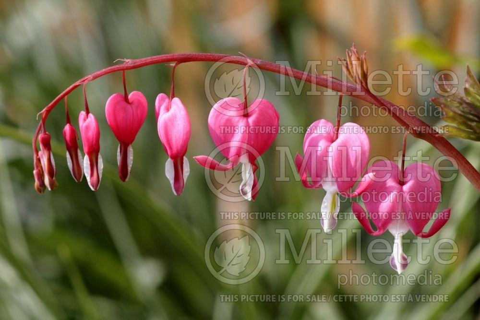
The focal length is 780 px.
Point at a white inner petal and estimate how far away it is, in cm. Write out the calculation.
Location: (330, 210)
Endpoints: (327, 231), (332, 191)
Span in pixels = sqrt((332 - 327)^2 + (231 - 191)^2) = 40 px
Actual span ≈ 1.1 cm
Depth = focal length * actual span / span in pixels = 780 * 1.1 / 40 = 21.5 cm
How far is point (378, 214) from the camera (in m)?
0.199
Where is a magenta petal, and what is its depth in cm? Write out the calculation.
Location: (421, 195)
Endpoints: (419, 233), (422, 163)
Span in pixels = sqrt((422 - 419)^2 + (233 - 163)^2) = 70 px
Actual span ≈ 1.8 cm
Depth = focal length * actual span / span in pixels = 780 * 1.8 / 70 = 20.1 cm
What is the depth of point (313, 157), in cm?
19.8
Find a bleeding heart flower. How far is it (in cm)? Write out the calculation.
Location: (401, 204)
Endpoints: (396, 270), (408, 165)
Span in pixels = sqrt((408 - 396)^2 + (270 - 165)^2) = 106 px
Actual span ≈ 2.7 cm
Depth = focal length * actual span / span in pixels = 780 * 2.7 / 106 = 19.9 cm
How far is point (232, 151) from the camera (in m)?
0.198
